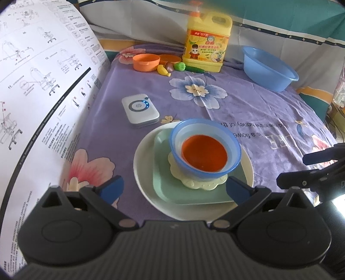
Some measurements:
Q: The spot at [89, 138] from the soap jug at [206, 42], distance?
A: roughly 17.8 in
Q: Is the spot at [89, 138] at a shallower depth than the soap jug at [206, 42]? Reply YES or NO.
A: YES
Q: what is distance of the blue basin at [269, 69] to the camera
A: roughly 17.4 in
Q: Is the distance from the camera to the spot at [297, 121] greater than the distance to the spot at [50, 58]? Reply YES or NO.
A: YES
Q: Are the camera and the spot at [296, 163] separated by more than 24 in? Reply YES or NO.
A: NO
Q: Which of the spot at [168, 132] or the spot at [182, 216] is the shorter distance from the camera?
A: the spot at [182, 216]
